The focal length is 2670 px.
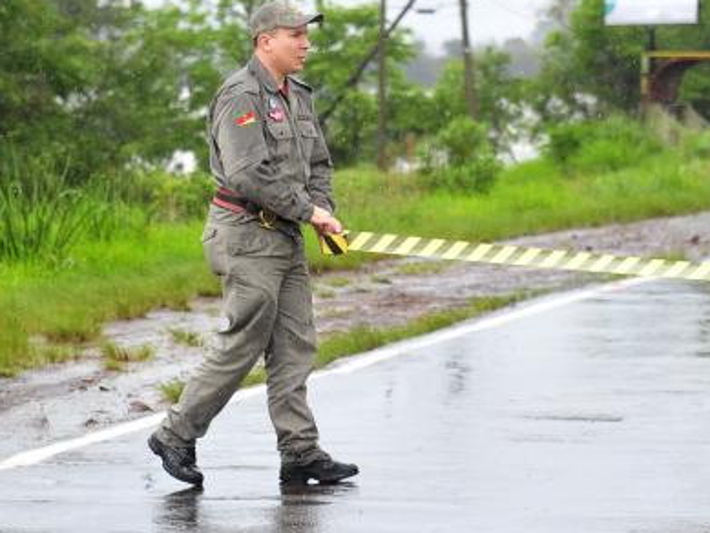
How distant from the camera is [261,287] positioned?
10.1 meters

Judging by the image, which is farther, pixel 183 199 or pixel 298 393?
pixel 183 199

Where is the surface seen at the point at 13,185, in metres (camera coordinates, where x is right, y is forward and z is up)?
(-2.79, 21.92, 0.66)

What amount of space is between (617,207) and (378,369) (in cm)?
1656

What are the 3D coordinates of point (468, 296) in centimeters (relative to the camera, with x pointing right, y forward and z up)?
(83, 1947, -22)

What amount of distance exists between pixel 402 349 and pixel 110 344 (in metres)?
1.71

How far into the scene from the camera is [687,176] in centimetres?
3712

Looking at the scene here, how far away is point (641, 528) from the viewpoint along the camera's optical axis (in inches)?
357

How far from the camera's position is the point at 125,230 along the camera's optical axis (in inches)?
888

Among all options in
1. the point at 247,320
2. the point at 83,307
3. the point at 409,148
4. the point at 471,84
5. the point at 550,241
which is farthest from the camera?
the point at 471,84

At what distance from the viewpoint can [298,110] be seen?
1024 cm

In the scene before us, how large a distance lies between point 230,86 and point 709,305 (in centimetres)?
892

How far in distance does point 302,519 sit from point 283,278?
4.06ft

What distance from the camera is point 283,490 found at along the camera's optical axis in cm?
1015

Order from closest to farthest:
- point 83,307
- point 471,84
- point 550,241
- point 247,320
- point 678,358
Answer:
point 247,320
point 678,358
point 83,307
point 550,241
point 471,84

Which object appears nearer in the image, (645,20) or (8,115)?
(8,115)

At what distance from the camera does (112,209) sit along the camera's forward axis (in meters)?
22.9

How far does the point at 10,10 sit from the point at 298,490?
1365 inches

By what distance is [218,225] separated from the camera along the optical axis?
1026cm

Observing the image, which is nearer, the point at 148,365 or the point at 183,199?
the point at 148,365

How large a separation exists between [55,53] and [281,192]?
114 ft

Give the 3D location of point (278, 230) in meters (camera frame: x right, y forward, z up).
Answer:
(-0.29, 10.22, 0.14)

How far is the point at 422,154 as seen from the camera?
113 ft
